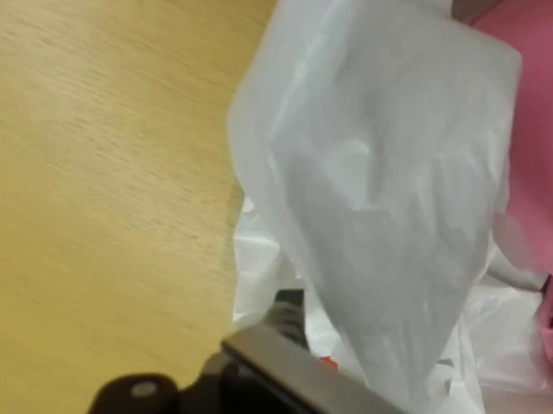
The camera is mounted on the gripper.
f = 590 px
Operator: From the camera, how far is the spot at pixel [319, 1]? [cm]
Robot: 13.4 cm
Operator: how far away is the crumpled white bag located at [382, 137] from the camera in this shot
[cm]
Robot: 14.4 cm
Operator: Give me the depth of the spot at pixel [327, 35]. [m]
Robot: 0.135 m
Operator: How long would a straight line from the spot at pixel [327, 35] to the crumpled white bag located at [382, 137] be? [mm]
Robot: 27 mm
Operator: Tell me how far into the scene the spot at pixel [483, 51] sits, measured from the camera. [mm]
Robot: 142 mm
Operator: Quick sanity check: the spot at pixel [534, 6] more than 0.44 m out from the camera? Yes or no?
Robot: No
